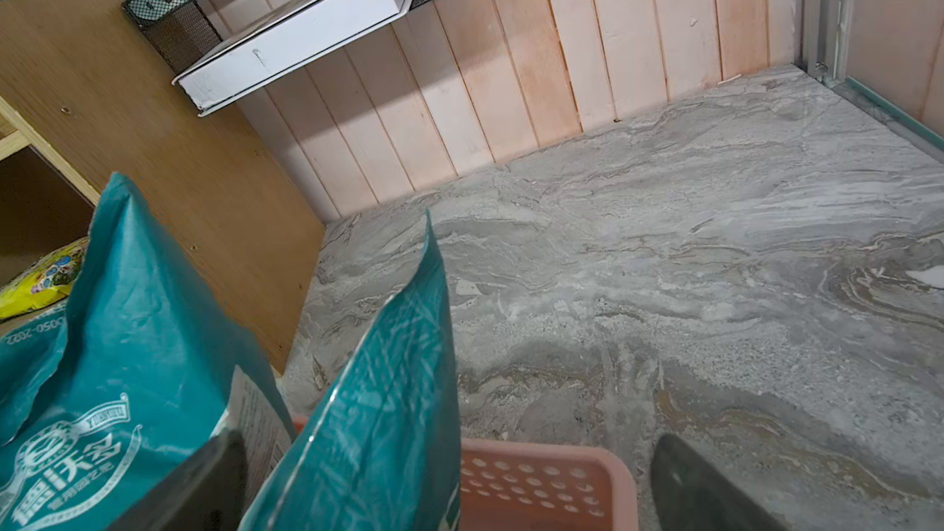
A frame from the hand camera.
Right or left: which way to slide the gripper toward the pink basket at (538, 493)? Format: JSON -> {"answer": "right"}
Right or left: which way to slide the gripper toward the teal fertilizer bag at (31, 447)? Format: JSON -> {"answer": "left"}
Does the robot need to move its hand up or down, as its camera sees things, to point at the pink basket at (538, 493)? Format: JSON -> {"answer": "down"}
